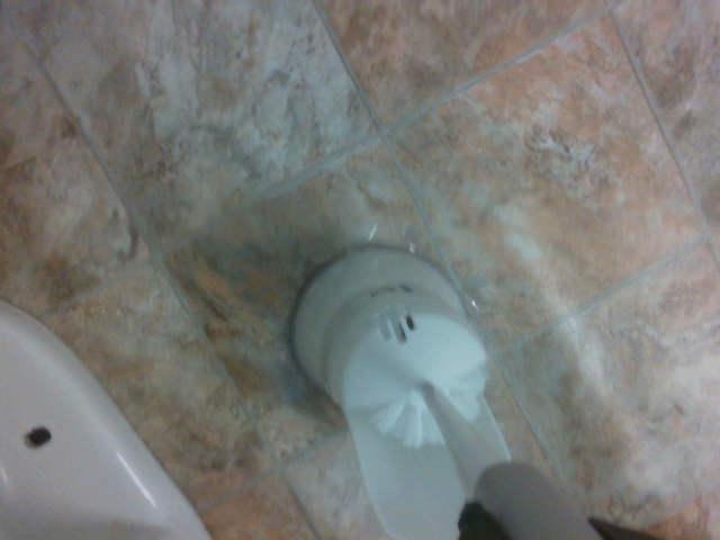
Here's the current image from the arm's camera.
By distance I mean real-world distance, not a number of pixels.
distance pixel (42, 411) to pixel (180, 416)	101 millimeters
real distance pixel (152, 411) to pixel (651, 455)	411 millimeters
3D dist pixel (79, 489) to pixel (154, 90)	310 millimeters
lens-to-pixel (180, 416) distance	538 millimeters
depth of pixel (651, 455)	578 millimeters
viewer distance to pixel (154, 90)	507 millimeters
